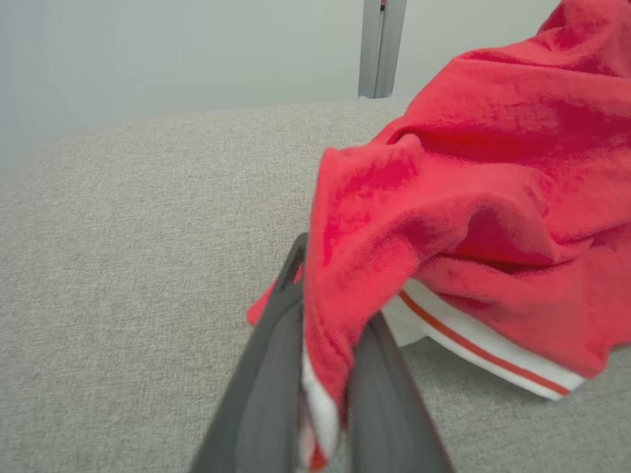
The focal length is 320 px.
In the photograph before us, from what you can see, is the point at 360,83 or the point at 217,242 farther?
the point at 360,83

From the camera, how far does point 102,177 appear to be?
0.880ft

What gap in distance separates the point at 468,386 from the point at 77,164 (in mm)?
352

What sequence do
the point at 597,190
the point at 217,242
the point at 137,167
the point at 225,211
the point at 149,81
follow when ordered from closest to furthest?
the point at 597,190, the point at 217,242, the point at 225,211, the point at 137,167, the point at 149,81

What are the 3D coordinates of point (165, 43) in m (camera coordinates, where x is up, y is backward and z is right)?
(0.345, -0.550, -0.268)

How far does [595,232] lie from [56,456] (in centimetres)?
26.0

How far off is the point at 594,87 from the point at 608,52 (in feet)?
0.07

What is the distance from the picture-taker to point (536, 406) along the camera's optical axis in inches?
5.70

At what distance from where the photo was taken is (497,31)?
0.61 metres

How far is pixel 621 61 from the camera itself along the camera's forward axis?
141 mm

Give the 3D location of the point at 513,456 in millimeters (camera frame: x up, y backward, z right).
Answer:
(-93, -134, 83)

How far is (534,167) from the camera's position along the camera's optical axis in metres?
0.14

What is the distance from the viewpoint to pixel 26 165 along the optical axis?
304mm

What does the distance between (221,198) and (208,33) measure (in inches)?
18.54

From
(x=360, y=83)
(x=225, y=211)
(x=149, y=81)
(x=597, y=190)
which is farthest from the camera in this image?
(x=360, y=83)

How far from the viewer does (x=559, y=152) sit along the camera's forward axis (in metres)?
0.14

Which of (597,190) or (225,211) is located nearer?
(597,190)

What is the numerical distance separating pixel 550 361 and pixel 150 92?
2.341 feet

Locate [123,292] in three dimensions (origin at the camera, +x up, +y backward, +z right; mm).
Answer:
(-33, -186, -113)

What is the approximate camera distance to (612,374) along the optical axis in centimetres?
15.2

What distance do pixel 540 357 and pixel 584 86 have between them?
0.382ft

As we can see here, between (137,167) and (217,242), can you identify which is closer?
(217,242)

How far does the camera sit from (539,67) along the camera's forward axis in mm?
135
